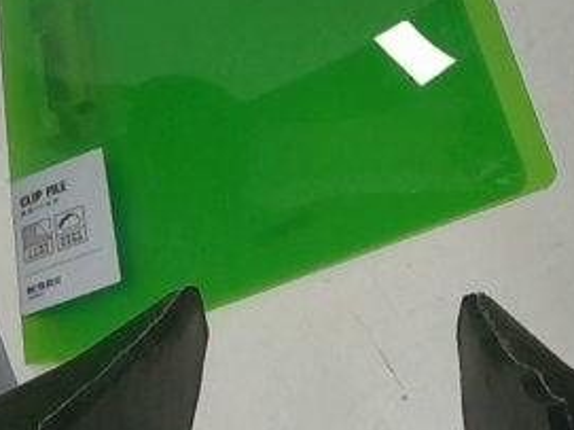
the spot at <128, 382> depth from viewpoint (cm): 10.8
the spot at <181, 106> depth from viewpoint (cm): 40.7
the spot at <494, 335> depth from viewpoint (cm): 11.8
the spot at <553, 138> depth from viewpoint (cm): 32.1
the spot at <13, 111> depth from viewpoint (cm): 45.6
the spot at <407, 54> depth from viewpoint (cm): 36.1
